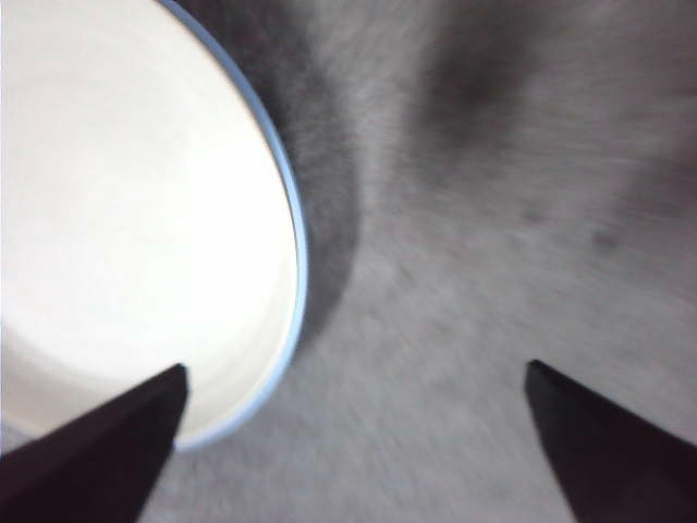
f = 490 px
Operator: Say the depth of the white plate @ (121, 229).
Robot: Around 8.1 inches.
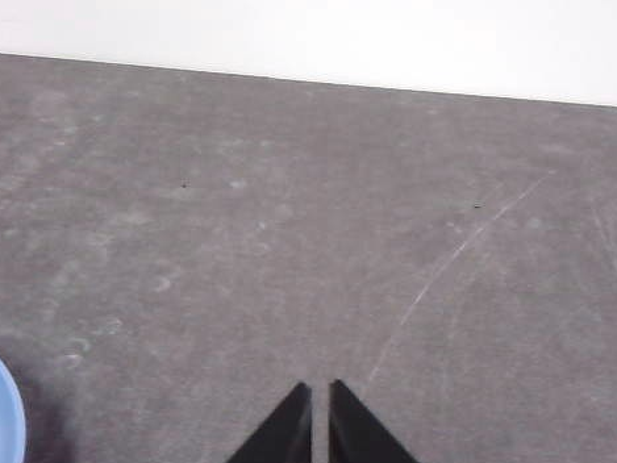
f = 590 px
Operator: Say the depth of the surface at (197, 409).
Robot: Around 10.5 inches.
